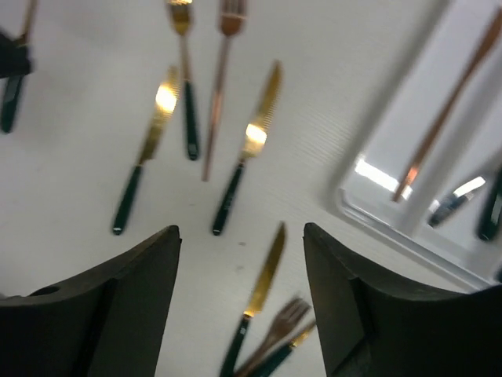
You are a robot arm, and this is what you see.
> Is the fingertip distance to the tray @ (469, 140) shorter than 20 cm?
no
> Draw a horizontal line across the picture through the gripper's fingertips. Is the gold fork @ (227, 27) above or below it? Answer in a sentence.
In the picture, the gold fork @ (227, 27) is above the gripper's fingertips.
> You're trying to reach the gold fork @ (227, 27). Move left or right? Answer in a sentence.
For alignment with the gold fork @ (227, 27), the direction of travel is left.
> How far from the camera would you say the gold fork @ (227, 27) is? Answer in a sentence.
The camera is separated from the gold fork @ (227, 27) by 32.3 cm.
